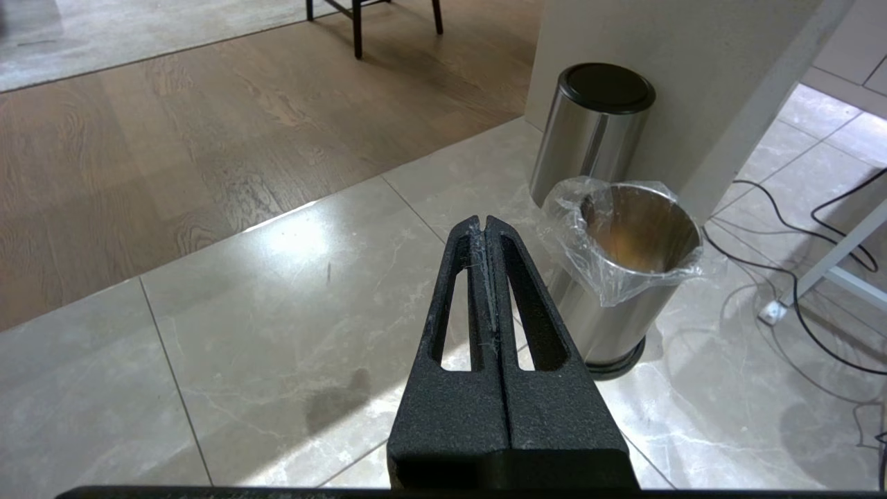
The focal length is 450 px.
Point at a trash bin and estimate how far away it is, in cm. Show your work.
Position in the image: (605, 95)
Endpoints: (546, 126), (633, 151)
Size in pixels = sqrt((633 - 546)^2 + (151 - 126)^2) = 91 px
Actual size: about 19.7 cm
Distance from the camera = focal length * actual size / size in pixels = 450 * 19.7 / 91 = 97.4 cm
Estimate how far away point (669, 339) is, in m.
0.914
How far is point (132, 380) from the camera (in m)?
0.819
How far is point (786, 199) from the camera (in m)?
1.196
